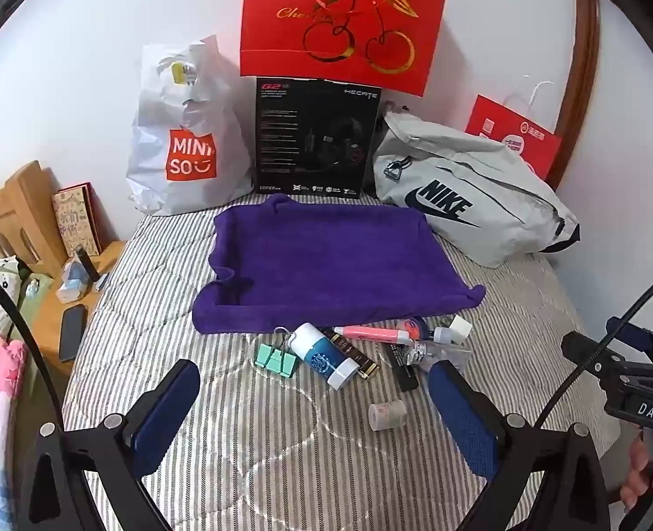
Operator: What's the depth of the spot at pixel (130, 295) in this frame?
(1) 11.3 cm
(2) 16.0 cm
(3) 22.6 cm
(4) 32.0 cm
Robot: 4
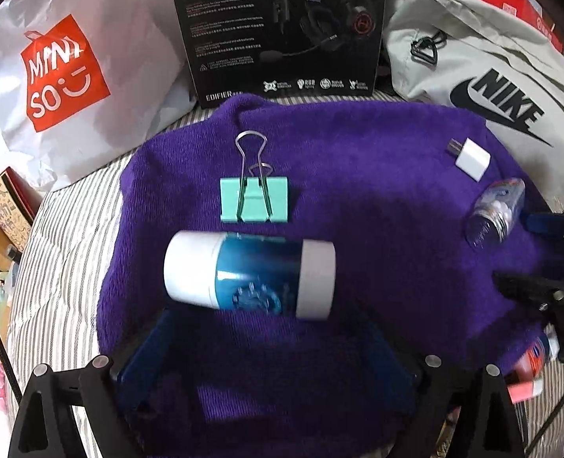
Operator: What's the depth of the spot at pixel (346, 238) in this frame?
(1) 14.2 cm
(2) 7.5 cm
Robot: 1
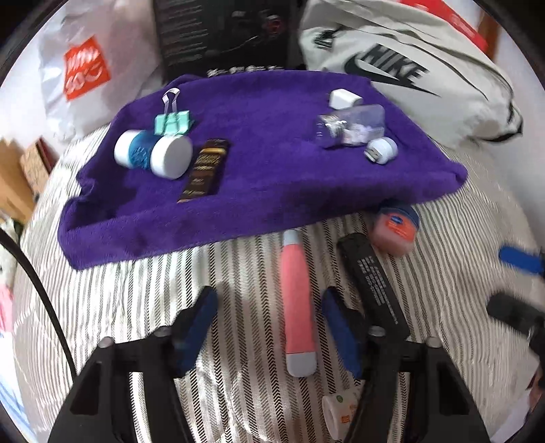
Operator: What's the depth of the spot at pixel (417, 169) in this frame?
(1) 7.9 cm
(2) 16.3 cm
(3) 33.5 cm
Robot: 2
